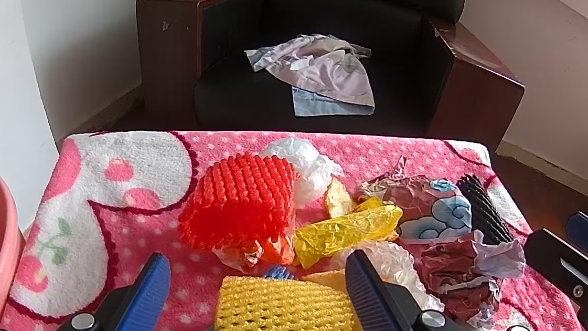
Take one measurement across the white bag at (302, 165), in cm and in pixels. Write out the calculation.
Actual size ≈ 5.5 cm
Edge pixels: (283, 139), (323, 193)
Apparent size = √((323 − 283)² + (193 − 139)²) = 67 px
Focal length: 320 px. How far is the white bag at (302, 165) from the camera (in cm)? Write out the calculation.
Distance from the camera = focal length × actual size / apparent size = 320 × 5.5 / 67 = 26.3 cm
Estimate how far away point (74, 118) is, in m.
1.028
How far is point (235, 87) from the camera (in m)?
0.732
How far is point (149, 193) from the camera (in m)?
0.281
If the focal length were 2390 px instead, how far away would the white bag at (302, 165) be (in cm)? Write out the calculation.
Distance from the camera = focal length × actual size / apparent size = 2390 × 5.5 / 67 = 196.2 cm
